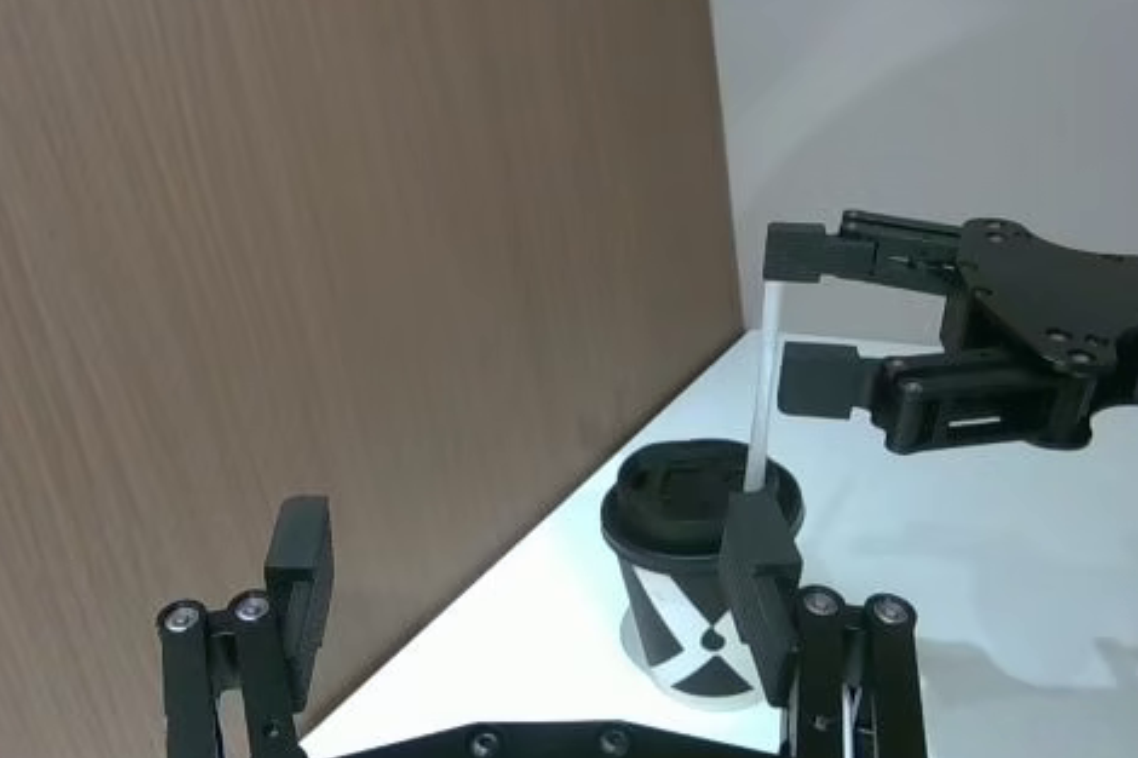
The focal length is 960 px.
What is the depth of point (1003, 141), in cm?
66.6
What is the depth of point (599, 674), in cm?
47.8
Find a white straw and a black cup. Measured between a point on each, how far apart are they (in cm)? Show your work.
White straw: at (756, 458), depth ≈ 40.8 cm
Black cup: at (667, 507), depth ≈ 41.3 cm
Offset in the image plane ≈ 4.3 cm
Depth offset = 41.3 - 40.8 = 0.5 cm
Straight-line distance = √(offset in the image plane² + depth offset²) = √(4.3² + 0.5²) = 4.3 cm
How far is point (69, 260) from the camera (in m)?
0.36
